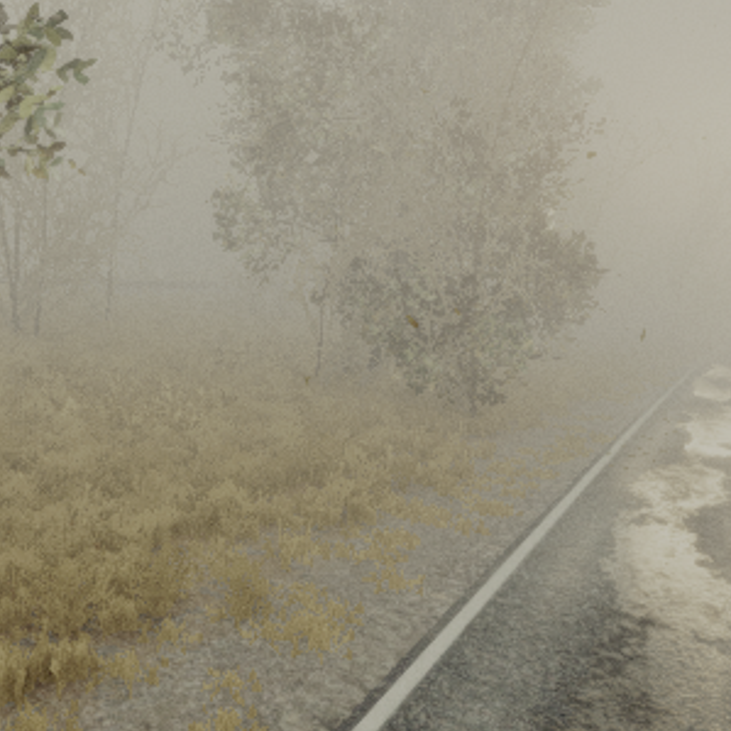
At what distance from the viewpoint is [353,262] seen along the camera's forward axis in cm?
1914

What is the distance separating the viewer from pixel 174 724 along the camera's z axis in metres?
5.85

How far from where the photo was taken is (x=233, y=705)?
620 cm

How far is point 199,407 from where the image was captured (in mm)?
15514

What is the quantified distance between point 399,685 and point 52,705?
2751mm

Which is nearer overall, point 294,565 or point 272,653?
point 272,653

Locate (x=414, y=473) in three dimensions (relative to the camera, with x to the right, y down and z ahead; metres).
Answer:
(0.74, 1.70, 12.47)

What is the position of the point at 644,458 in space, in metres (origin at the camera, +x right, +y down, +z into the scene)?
(5.69, 1.91, 16.50)

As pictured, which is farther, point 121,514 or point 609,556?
point 609,556

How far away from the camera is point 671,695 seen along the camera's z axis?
6.82 meters

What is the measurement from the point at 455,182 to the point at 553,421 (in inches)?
268

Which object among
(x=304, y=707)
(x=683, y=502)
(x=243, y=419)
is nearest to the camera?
(x=304, y=707)

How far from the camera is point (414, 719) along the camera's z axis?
606 cm

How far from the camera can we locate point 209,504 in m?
9.43

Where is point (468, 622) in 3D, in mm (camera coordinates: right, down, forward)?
(998, 2558, 7896)

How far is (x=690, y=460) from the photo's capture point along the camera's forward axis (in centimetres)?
1664

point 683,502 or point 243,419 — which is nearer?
point 683,502

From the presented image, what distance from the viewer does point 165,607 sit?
24.4ft

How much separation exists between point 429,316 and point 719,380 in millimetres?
21320

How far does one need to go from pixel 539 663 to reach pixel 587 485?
7.13m

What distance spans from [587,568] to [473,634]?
8.70 feet

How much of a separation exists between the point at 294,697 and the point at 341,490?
468 centimetres

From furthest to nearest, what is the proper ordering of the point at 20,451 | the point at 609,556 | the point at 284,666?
the point at 20,451 > the point at 609,556 > the point at 284,666
